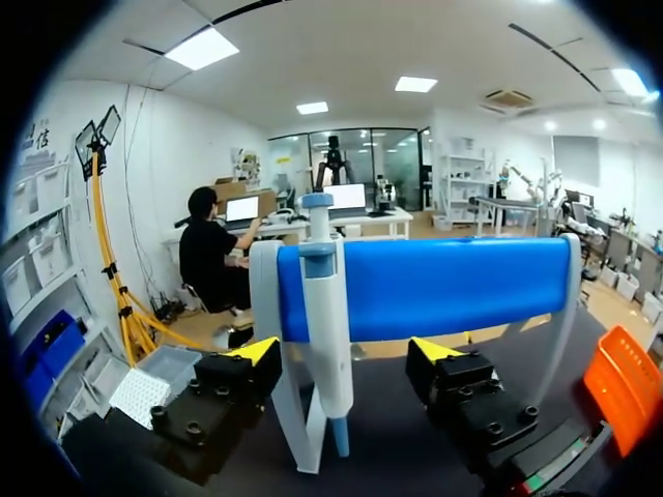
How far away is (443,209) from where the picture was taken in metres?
4.16

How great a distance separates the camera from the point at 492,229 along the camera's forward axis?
365.4 cm

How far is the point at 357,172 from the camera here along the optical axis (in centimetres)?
533.3

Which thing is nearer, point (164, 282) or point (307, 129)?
point (164, 282)

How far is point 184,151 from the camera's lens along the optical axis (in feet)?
6.95

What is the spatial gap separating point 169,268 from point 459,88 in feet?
15.97

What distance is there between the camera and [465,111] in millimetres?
3287

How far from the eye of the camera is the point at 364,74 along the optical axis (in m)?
2.31

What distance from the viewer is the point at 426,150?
4.85 meters

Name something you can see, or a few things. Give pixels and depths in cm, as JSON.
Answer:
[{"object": "blue-topped stand", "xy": [455, 284], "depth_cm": 13.7}, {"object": "white pipette", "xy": [325, 342], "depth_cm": 11.7}]

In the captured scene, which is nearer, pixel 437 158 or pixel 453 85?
pixel 453 85

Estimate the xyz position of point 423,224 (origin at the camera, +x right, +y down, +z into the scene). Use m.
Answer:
(1.657, -0.720, 4.265)

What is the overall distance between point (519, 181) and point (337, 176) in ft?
13.67

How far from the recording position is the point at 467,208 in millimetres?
3094

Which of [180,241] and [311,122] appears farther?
[311,122]

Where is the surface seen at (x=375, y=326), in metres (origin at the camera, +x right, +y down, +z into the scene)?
(0.023, 0.046, 0.145)

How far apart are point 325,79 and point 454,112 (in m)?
2.73

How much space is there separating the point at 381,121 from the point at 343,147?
4.022ft
